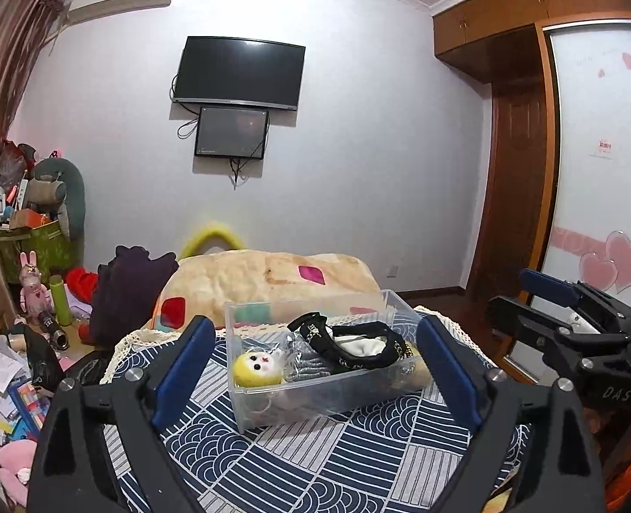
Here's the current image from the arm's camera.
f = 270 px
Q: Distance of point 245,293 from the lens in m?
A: 0.738 meters
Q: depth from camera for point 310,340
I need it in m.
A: 0.294 meters
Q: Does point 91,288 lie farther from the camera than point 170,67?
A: no
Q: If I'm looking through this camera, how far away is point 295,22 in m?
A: 1.251 meters
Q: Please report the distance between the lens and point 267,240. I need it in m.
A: 1.670 meters
